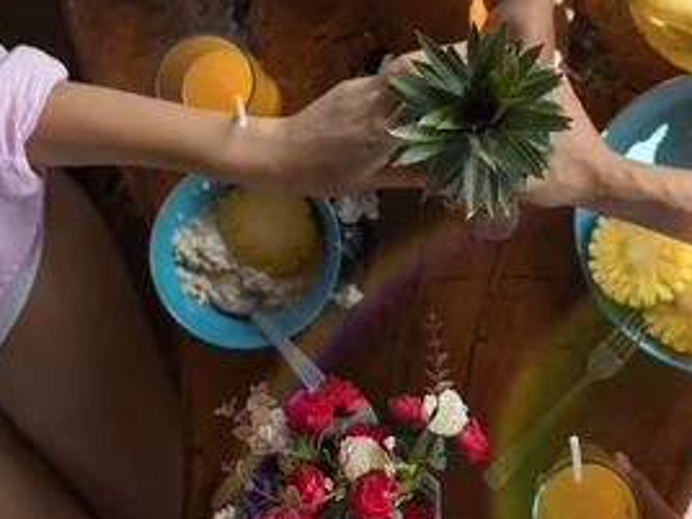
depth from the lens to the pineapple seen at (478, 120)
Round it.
about 89 cm
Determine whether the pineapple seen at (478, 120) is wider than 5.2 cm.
yep
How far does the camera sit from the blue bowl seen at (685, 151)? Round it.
about 112 cm
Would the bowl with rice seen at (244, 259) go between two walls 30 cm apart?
yep
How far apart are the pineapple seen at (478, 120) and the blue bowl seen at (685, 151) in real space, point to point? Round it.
about 29 cm
